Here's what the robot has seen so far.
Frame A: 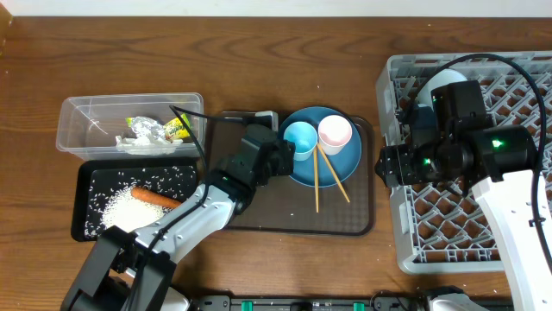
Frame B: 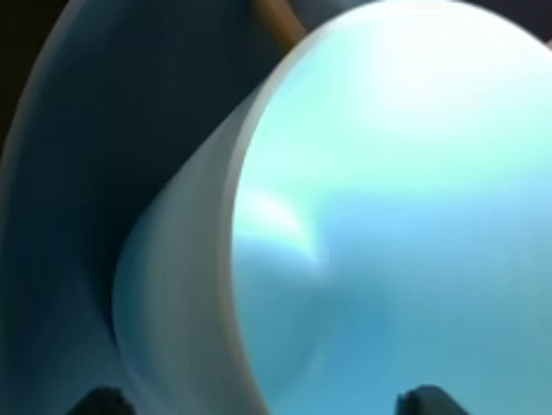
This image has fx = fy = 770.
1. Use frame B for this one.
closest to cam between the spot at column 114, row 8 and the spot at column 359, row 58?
The spot at column 359, row 58.
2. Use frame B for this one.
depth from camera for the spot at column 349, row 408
Roughly 151 mm.
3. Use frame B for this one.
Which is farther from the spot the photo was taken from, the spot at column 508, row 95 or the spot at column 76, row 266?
The spot at column 76, row 266.
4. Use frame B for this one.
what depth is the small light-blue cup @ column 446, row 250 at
Roughly 141 mm.
